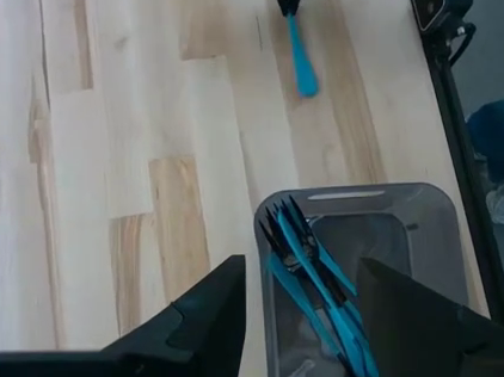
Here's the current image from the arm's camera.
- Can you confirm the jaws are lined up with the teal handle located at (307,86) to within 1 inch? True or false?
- False
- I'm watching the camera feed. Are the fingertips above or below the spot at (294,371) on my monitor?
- Above
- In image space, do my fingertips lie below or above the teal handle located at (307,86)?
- Below
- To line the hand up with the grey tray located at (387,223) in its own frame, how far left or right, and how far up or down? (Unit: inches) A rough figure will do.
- 4 inches right, 3 inches down
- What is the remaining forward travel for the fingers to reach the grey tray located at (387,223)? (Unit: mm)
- 220 millimeters
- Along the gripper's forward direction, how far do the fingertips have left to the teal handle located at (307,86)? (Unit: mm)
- 282 millimeters
